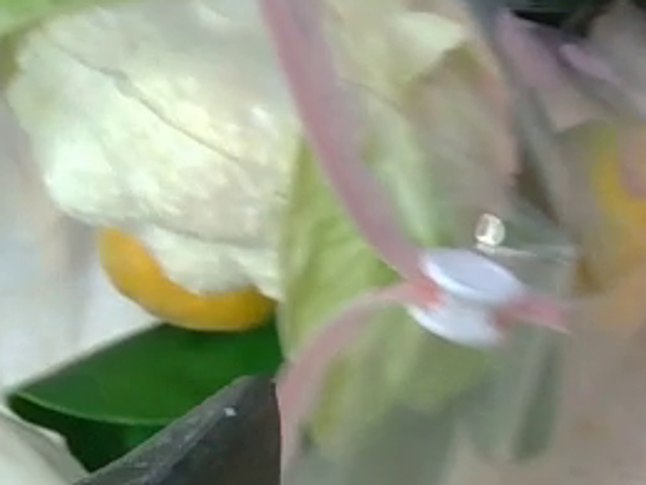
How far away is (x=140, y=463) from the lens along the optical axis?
11.5 centimetres

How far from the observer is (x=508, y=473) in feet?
1.326

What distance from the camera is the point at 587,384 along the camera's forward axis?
0.411 meters

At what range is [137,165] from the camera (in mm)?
220

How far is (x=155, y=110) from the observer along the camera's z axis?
21.4cm

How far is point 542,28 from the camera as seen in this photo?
43.5 centimetres
